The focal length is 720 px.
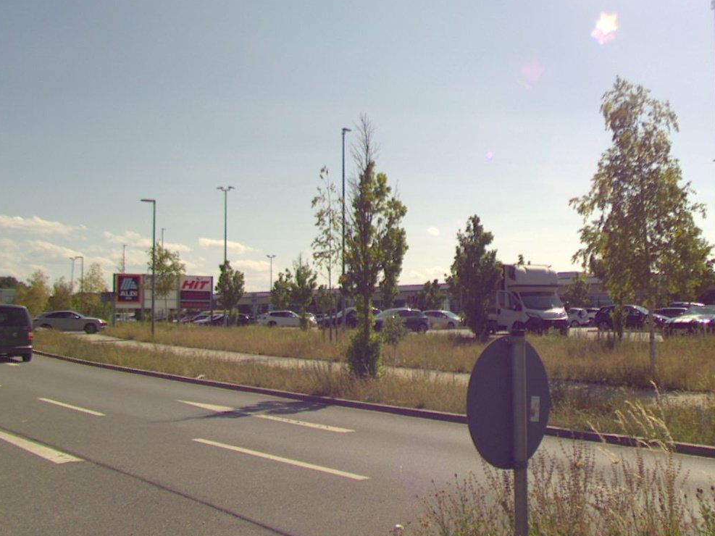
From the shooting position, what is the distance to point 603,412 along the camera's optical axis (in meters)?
11.5

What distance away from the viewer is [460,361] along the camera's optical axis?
19757mm

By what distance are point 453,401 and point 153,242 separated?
28.9 meters

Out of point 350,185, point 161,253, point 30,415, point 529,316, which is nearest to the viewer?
point 30,415

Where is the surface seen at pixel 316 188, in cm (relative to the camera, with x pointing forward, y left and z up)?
(2726, 145, 286)

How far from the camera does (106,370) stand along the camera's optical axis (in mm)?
21686

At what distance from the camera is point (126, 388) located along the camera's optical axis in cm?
1594

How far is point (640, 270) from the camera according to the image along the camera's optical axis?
16060 mm

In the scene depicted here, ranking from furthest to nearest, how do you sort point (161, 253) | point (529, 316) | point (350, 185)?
1. point (161, 253)
2. point (529, 316)
3. point (350, 185)

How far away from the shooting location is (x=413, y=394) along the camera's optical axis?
1309 centimetres

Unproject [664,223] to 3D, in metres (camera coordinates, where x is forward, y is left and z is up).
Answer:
(16.01, -7.02, 1.00)

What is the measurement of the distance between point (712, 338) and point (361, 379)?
44.6 feet

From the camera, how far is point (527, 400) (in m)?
12.5

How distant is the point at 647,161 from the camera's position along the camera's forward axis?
16835 millimetres

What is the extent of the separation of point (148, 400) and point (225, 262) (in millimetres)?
39606

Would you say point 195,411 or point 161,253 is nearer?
point 195,411

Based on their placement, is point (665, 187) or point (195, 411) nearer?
point (195, 411)

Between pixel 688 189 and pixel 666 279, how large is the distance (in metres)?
2.25

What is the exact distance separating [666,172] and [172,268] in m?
32.0

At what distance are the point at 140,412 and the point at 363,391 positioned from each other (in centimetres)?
388

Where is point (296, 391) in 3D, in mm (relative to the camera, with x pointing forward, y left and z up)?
(14342, 1166, -2374)

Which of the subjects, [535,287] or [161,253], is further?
[161,253]

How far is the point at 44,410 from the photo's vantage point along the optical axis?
11.9 metres
